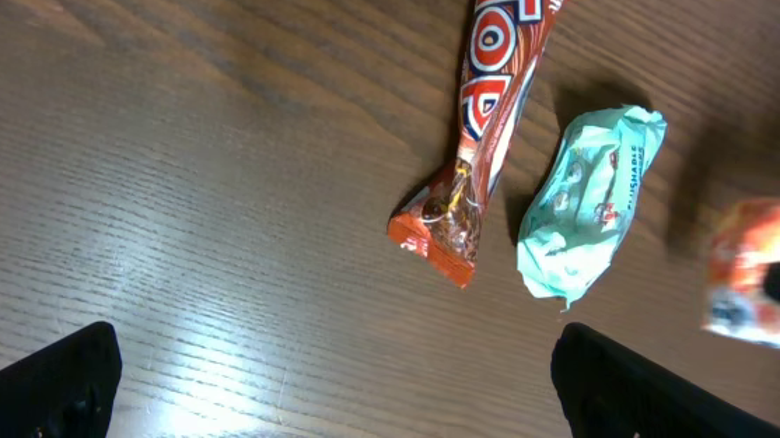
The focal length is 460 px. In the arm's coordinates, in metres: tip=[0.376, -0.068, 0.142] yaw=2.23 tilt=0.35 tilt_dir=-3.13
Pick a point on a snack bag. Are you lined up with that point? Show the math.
Snack bag: at (744, 251)
Going straight down, the gripper lands at: (272, 200)
Error right in the image ≈ 0.238 m
Error up in the image ≈ -0.023 m
Image right, in the arm's axes = (cos(yaw), sin(yaw)) = (cos(2.23), sin(2.23)) = (-0.612, 0.790)
Image up, in the arm's axes = (-sin(yaw), cos(yaw)) = (-0.790, -0.612)
Move = error right · image right + error up · image up = 0.238 · (-0.612, 0.790) + (-0.023) · (-0.790, -0.612) = (-0.127, 0.202) m
Target = tip + move = (0.376, -0.068) + (-0.127, 0.202) = (0.249, 0.134) m
Length of the move = √((-0.127)² + 0.202²) = 0.239 m
Lined up (within 0.02 m)? 0.239 ≥ 0.02, so no
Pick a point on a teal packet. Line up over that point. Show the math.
Teal packet: at (579, 216)
Going straight down, the gripper lands at: (272, 200)
Error right in the image ≈ 0.161 m
Error up in the image ≈ -0.007 m
Image right, in the arm's axes = (cos(yaw), sin(yaw)) = (cos(2.23), sin(2.23)) = (-0.612, 0.790)
Image up, in the arm's axes = (-sin(yaw), cos(yaw)) = (-0.790, -0.612)
Move = error right · image right + error up · image up = 0.161 · (-0.612, 0.790) + (-0.007) · (-0.790, -0.612) = (-0.093, 0.131) m
Target = tip + move = (0.376, -0.068) + (-0.093, 0.131) = (0.283, 0.063) m
Length of the move = √((-0.093)² + 0.131²) = 0.161 m
Already lined up (within 0.02 m)? 0.161 ≥ 0.02, so no
